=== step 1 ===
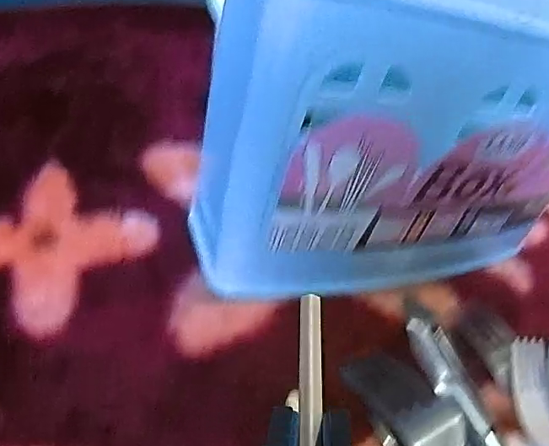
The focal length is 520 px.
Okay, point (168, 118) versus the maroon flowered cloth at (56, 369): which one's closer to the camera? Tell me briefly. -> The maroon flowered cloth at (56, 369) sits closer.
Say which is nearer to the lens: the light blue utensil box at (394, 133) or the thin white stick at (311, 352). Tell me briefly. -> It's the thin white stick.
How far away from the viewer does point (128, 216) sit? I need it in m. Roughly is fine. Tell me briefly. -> It's roughly 0.24 meters from the lens.
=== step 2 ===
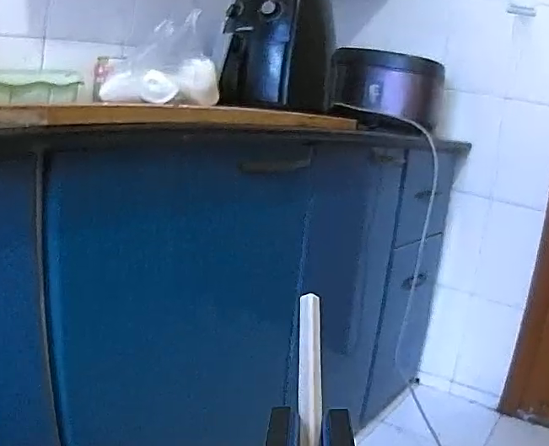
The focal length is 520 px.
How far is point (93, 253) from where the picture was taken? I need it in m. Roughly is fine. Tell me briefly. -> The camera is 0.53 meters from point (93, 253).
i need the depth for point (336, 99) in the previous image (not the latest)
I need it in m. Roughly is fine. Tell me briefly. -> The camera is 0.16 meters from point (336, 99) in the previous image (not the latest).
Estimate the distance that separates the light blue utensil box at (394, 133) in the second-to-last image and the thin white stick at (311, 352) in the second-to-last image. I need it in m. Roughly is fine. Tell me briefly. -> Looks like 0.08 meters.
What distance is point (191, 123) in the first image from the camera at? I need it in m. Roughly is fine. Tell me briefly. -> It's about 0.30 meters away.
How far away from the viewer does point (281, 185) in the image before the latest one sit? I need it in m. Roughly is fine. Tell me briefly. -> 0.18 meters from the camera.
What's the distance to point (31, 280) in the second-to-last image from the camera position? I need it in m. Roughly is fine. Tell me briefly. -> It's 0.20 meters away.
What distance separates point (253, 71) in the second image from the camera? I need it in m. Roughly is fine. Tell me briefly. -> 1.03 meters or so.
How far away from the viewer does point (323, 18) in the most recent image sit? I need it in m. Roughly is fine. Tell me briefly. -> Roughly 1.06 meters.
